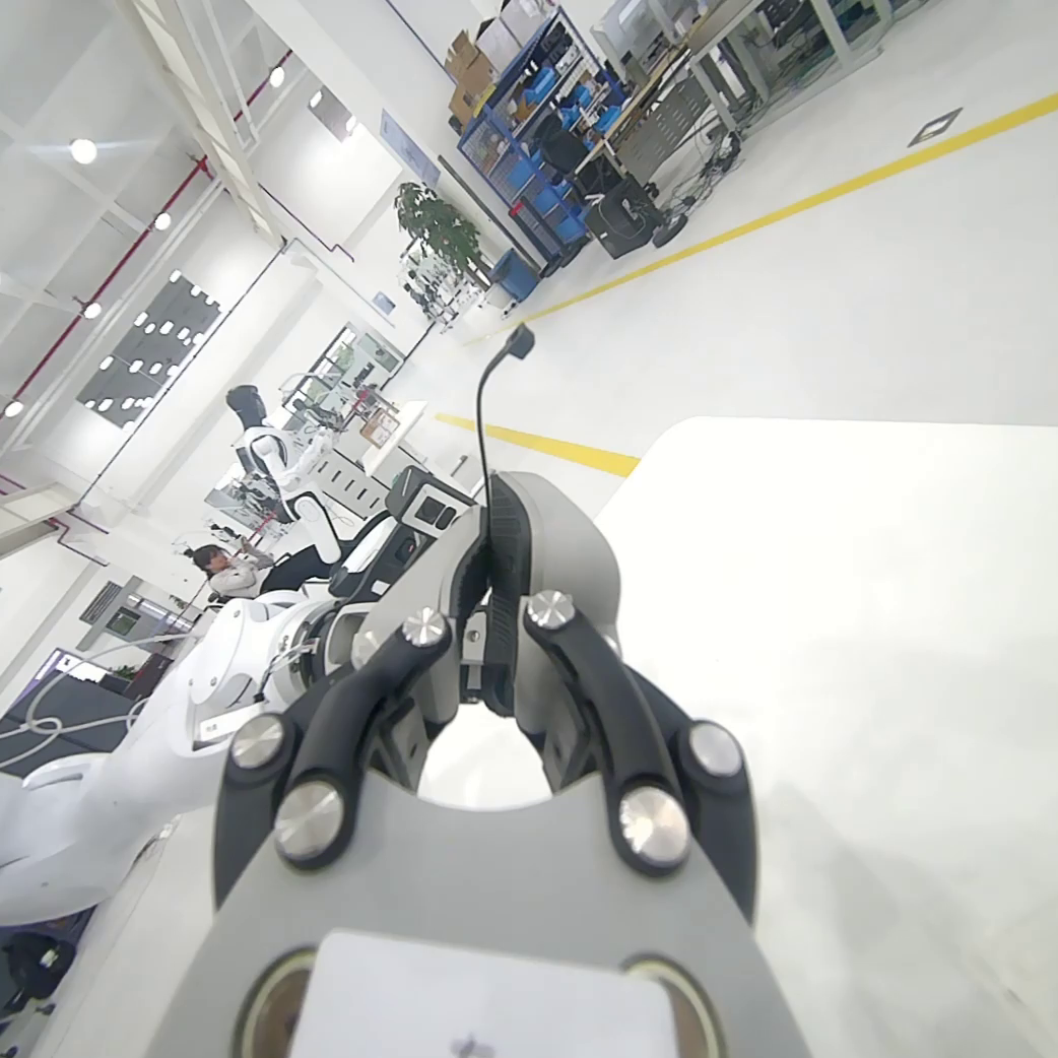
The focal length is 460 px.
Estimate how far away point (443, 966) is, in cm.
4.6
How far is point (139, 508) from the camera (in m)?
6.234
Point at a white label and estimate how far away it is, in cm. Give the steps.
Position in the image: (386, 1003)
Edges: (305, 1001), (668, 1001)
Size in the image = 668 - 305 = 363 px
Real size ~ 3.5 cm
Depth = focal length * real size / size in the image = 460 * 3.5 / 363 = 4.4 cm
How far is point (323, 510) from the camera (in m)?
2.950
